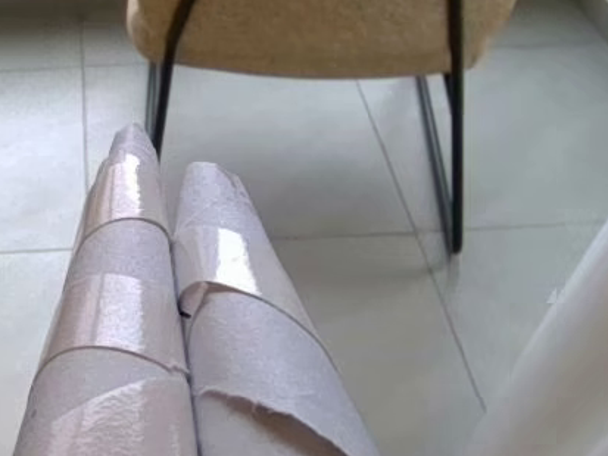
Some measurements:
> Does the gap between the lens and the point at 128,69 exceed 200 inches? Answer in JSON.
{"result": false}
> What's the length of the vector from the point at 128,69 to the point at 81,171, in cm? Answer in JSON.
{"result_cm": 36.9}
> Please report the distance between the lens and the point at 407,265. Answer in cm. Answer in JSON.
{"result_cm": 177.2}
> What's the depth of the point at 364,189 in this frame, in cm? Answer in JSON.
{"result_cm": 191.6}
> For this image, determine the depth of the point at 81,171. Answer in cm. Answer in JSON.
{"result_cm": 183.8}
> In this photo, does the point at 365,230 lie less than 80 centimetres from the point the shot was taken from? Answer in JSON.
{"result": false}
